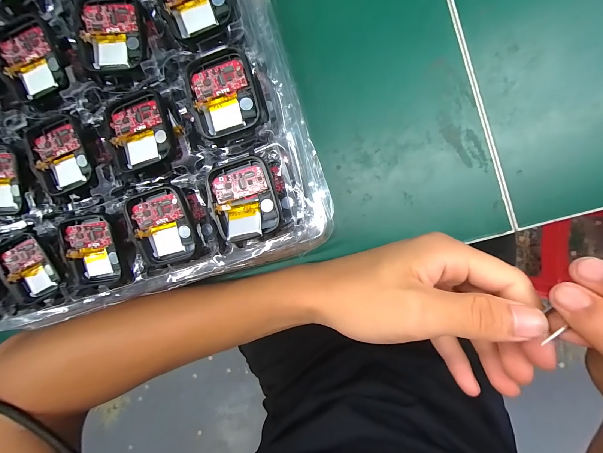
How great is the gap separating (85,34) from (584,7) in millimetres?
337

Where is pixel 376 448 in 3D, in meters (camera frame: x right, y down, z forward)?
(0.081, 0.238, 0.275)

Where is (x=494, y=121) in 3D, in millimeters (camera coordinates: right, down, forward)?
(147, -80, 194)

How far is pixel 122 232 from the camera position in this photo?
0.494 feet

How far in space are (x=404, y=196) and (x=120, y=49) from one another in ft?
0.69

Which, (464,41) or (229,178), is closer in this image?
(229,178)

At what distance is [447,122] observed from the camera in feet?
0.65

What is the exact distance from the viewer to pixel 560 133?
7.52 inches

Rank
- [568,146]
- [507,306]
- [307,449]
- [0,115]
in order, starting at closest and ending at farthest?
[507,306] → [0,115] → [568,146] → [307,449]

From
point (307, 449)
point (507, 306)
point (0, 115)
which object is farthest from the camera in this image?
point (307, 449)

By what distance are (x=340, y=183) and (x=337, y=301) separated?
0.328ft

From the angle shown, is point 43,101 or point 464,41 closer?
point 43,101

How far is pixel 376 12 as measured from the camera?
203 millimetres

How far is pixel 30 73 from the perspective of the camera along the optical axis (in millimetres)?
155

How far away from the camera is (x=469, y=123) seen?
0.20 meters

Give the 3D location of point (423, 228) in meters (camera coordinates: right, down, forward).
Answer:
(0.098, 0.002, 0.204)

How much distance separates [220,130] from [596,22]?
0.28 meters

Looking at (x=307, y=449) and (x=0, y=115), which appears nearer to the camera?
(x=0, y=115)

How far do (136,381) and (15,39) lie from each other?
23.2 cm

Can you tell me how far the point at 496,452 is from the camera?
0.885 feet

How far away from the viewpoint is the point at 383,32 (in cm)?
20.3

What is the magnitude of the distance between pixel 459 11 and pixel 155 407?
52.56 inches

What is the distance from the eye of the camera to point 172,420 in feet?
3.28
